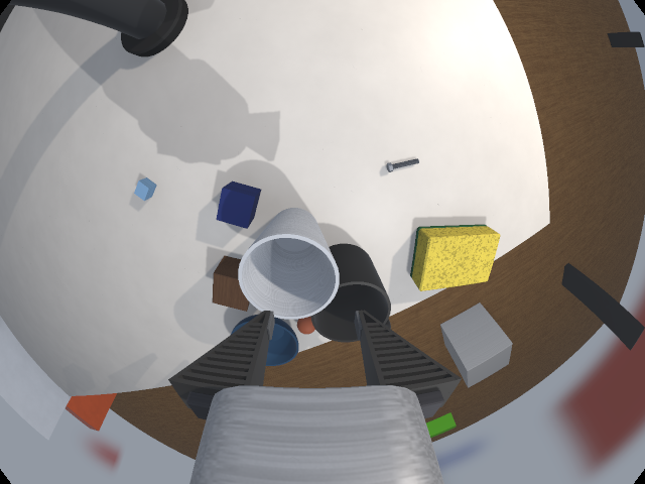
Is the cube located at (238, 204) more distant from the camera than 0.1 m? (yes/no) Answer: yes
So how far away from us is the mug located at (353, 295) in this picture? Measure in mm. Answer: The depth is 320 mm.
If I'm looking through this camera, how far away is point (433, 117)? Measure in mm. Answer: It's about 234 mm away.
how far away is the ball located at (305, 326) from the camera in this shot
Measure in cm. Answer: Close to 31.5 cm.
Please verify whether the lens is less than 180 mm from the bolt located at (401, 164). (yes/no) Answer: no
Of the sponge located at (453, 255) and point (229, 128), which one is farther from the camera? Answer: The sponge located at (453, 255) is further away.
